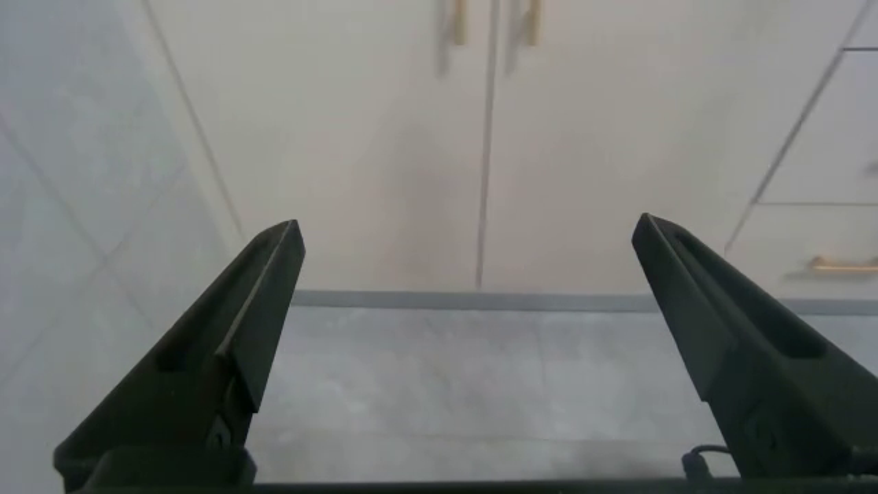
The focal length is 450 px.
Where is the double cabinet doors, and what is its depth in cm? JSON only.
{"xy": [479, 124], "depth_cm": 57.2}
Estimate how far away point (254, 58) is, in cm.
52.7
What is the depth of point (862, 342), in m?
0.837
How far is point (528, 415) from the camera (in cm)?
74.6
